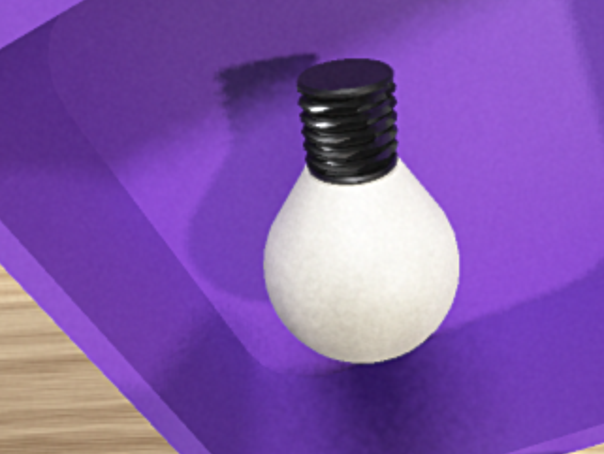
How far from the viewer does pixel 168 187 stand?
13.6cm

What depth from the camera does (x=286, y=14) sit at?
116 mm

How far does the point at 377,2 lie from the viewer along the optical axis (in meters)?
0.115

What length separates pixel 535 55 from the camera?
4.74 inches

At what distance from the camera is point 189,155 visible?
0.433 ft

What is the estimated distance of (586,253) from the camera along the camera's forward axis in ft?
0.477

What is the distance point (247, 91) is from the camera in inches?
4.89

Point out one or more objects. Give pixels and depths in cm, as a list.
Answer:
- bulb [358, 227]: 10.5 cm
- tray [554, 93]: 12.4 cm
